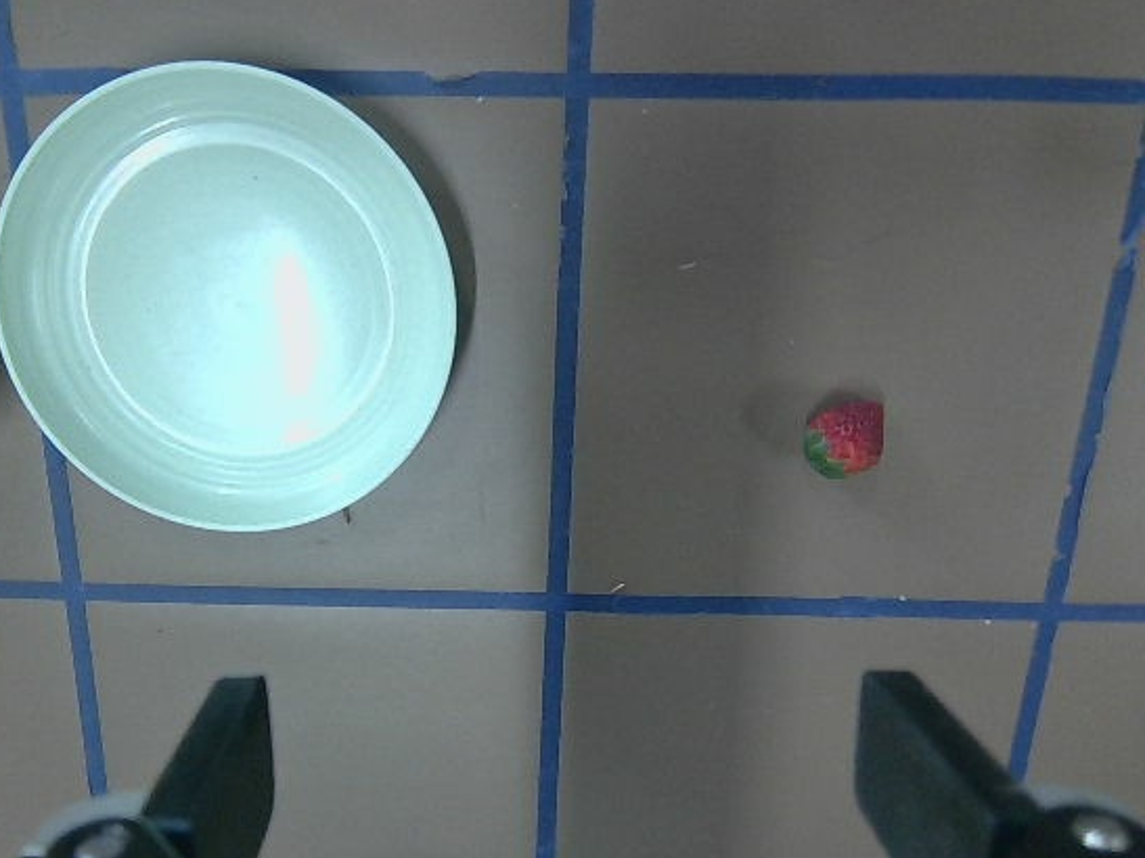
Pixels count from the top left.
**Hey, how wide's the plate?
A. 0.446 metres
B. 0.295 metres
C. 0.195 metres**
C. 0.195 metres

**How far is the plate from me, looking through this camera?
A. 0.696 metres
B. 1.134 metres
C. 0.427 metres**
C. 0.427 metres

